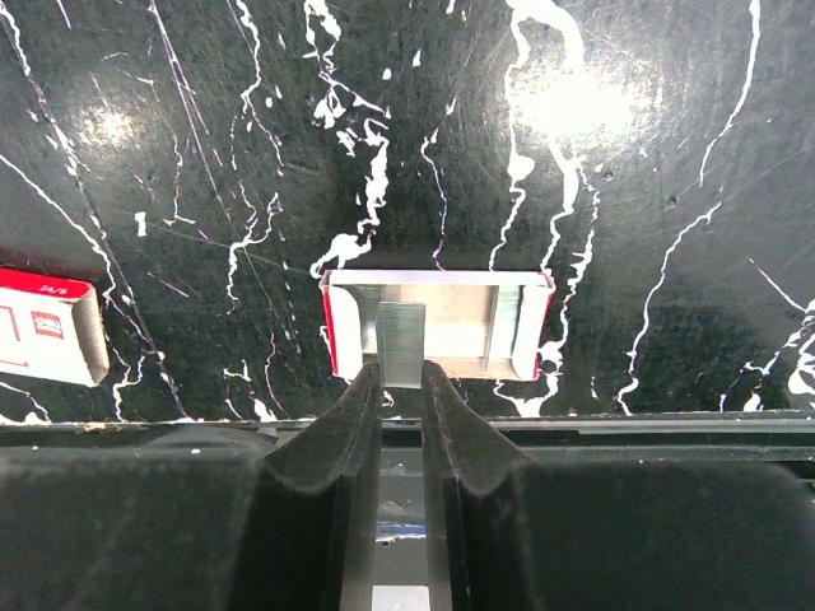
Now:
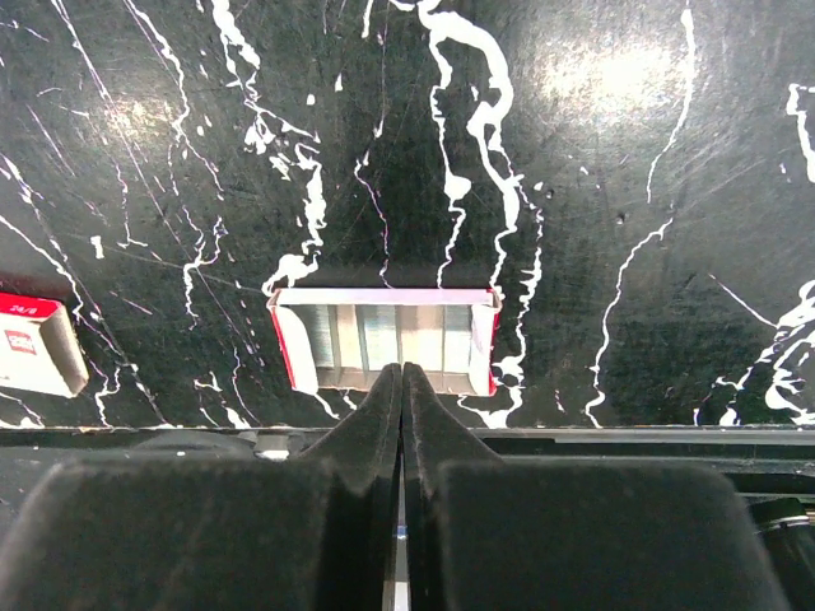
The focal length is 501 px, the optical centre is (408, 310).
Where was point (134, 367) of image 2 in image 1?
[160, 355]
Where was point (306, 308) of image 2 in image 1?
[356, 290]
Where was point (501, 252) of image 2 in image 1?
[555, 234]
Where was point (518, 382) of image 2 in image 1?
[556, 368]
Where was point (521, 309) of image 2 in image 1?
[568, 293]
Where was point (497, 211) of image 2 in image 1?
[556, 193]
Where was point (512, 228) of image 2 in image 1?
[569, 210]
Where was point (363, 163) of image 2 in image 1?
[431, 140]
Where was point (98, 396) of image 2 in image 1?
[116, 387]
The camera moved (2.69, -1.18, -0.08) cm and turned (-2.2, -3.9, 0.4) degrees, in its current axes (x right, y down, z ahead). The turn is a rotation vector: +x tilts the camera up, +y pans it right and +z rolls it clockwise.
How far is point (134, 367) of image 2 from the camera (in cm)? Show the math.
Same point in image 1: (160, 355)
Lens distortion: small
Corrected for the turn = (160, 355) rotated by (2.2, 3.9, -0.4) degrees = (202, 336)
Shift in x = 202 - 134 = 68 px
Pixels from centre = 202 - 408 = -206 px
Depth = (focal length * move right - pixels from centre * move ahead) / shift = (501 * 2.69 - (-206) * (-0.08)) / 68 = (1347.69 - 16.48) / 68 = 1331.21 / 68 = 19.6 cm
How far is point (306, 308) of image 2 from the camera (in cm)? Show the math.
Same point in image 1: (356, 290)
Lens distortion: small
Corrected for the turn = (356, 290) rotated by (2.2, 3.9, -0.4) degrees = (390, 271)
Shift in x = 390 - 306 = 84 px
Pixels from centre = 390 - 408 = -18 px
Depth = (focal length * move right - pixels from centre * move ahead) / shift = (501 * 2.69 - (-18) * (-0.08)) / 84 = (1347.69 - 1.44) / 84 = 1346.25 / 84 = 16.0 cm
